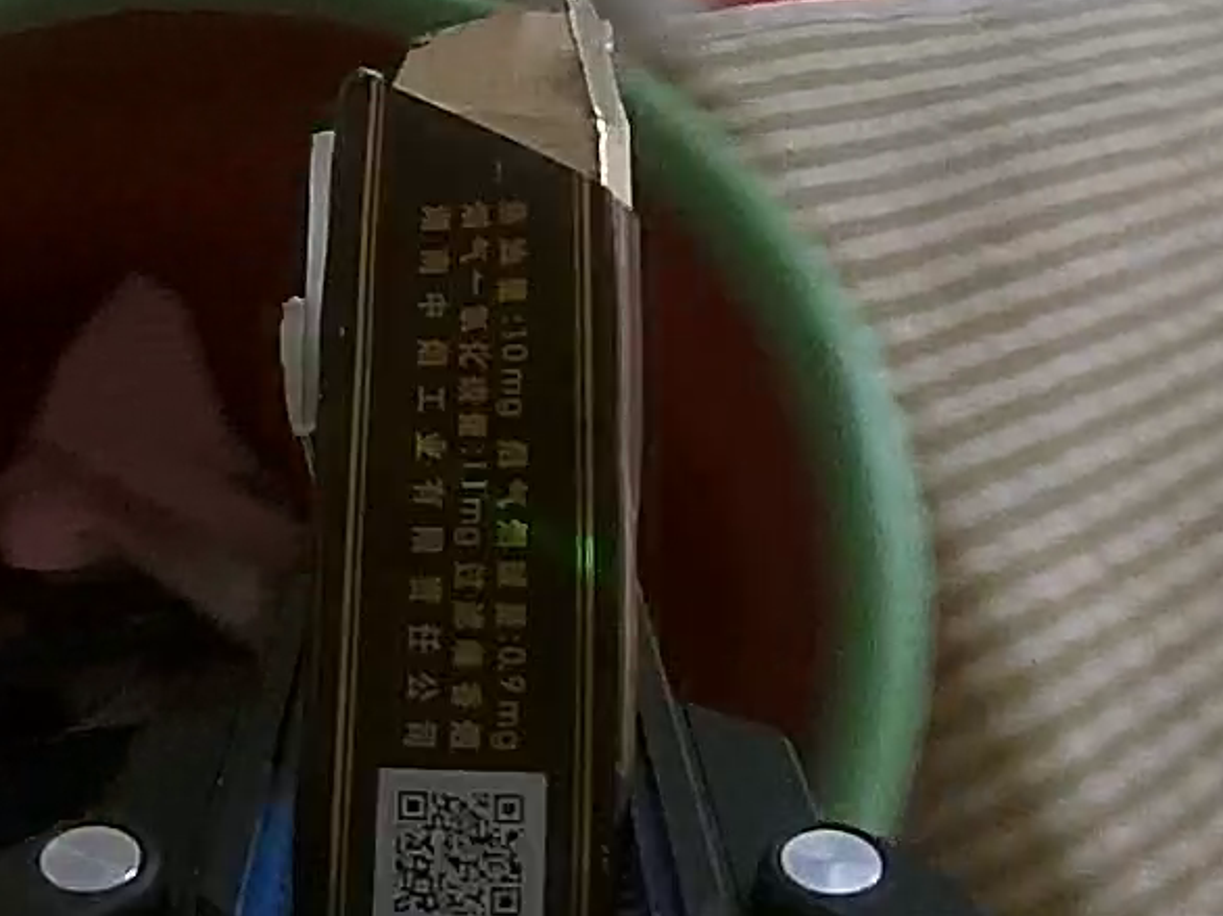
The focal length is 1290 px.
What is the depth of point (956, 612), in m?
0.22
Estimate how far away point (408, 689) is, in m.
0.09
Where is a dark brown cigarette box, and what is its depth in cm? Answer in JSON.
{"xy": [472, 531], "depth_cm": 9.3}
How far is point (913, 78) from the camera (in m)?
0.29
